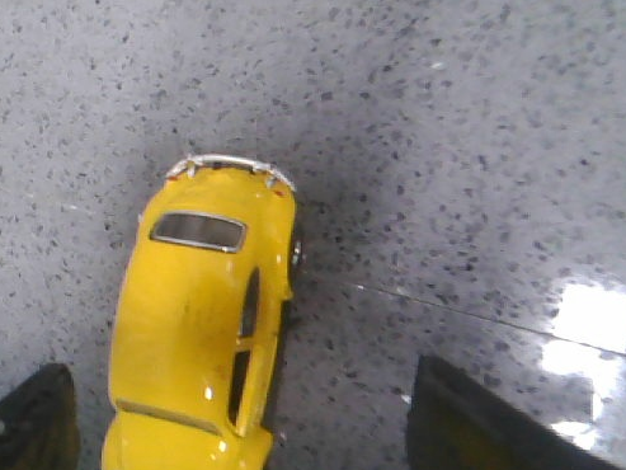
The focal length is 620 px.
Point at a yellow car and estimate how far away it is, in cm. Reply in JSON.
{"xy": [206, 288], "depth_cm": 16.3}
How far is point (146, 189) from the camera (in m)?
0.209
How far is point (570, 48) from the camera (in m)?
0.173
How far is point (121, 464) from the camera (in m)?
0.178
